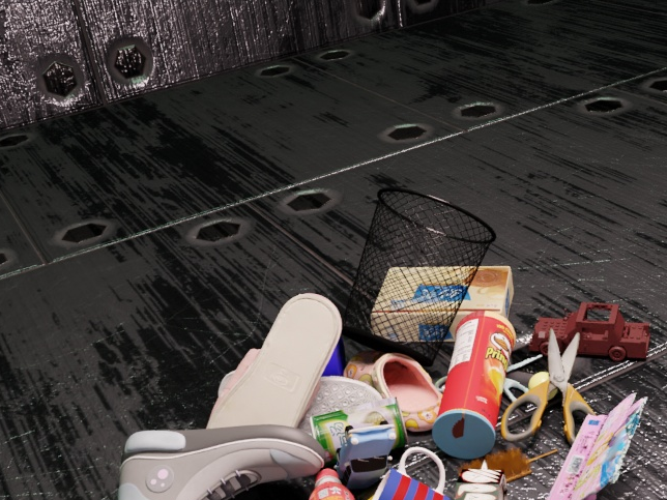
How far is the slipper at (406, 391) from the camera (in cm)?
133.0
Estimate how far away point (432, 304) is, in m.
1.490
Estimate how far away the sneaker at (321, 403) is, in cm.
131.4
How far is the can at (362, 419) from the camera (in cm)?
123.9
